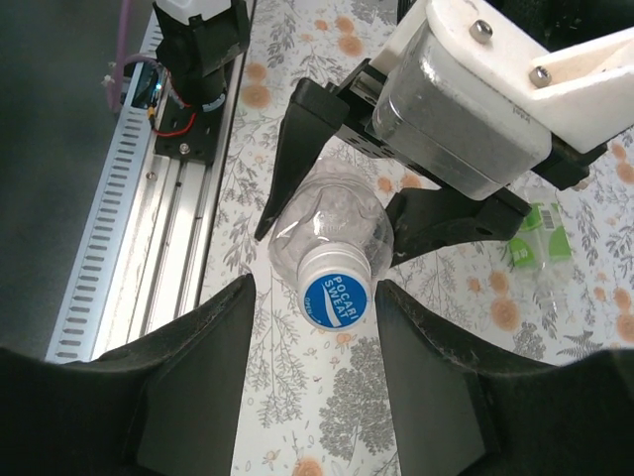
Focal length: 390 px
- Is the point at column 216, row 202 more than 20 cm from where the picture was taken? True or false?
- true
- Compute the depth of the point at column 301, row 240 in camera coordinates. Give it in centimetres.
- roughly 19 cm
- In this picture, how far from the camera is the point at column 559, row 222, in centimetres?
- roughly 50 cm
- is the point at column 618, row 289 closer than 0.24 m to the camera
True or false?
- false
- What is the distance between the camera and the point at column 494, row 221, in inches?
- roughly 6 in
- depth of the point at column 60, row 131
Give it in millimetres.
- roughly 452 mm
